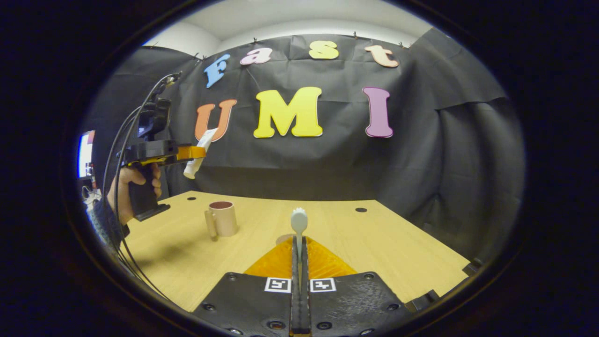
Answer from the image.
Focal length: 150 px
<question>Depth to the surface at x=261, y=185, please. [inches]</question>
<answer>30.7 in</answer>
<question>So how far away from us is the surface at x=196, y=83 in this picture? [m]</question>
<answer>0.750 m</answer>
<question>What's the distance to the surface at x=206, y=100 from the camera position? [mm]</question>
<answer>772 mm</answer>
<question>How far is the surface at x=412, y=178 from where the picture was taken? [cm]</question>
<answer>66.2 cm</answer>
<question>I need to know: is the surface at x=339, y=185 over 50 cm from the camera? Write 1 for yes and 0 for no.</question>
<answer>1</answer>
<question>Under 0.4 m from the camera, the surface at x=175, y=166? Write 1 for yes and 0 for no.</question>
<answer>0</answer>
